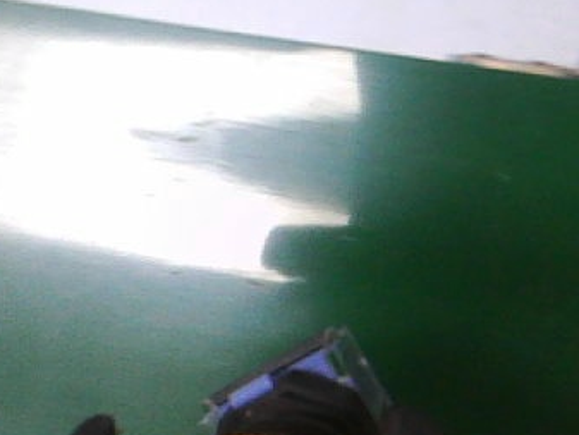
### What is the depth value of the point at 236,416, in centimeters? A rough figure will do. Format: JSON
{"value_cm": 11}

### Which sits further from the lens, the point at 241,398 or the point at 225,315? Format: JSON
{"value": "point at 225,315"}

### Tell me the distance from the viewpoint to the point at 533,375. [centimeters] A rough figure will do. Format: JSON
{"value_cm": 23}

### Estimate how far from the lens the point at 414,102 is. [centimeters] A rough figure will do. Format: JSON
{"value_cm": 23}

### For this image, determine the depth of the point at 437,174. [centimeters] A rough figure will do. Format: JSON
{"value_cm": 23}

